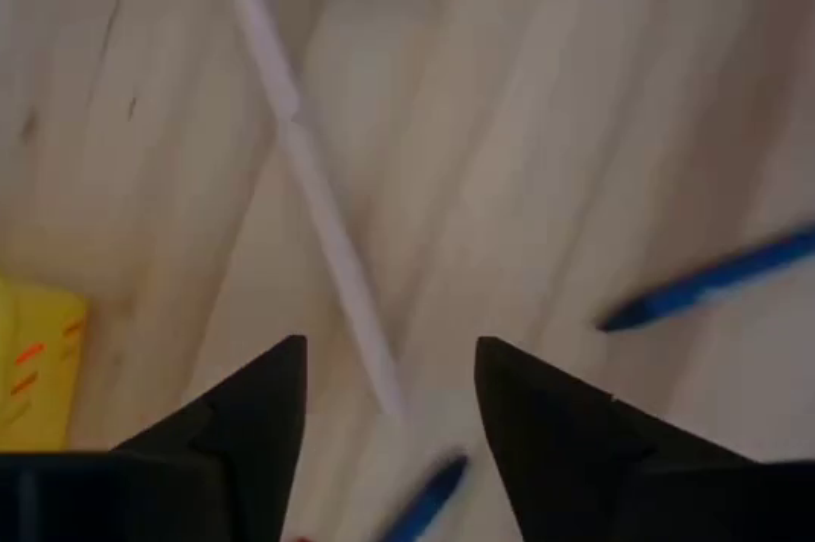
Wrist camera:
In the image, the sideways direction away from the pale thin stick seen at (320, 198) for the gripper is right.
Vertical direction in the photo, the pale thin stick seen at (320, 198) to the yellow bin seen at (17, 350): down.
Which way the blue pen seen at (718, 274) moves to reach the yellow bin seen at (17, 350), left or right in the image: left.
